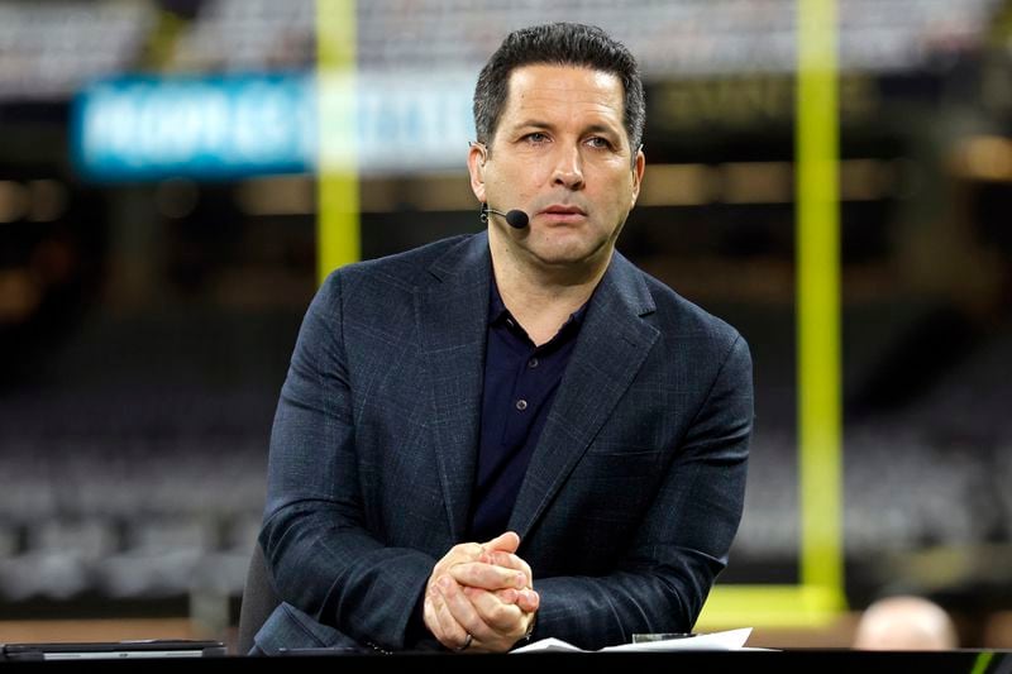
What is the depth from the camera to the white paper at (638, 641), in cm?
883.7
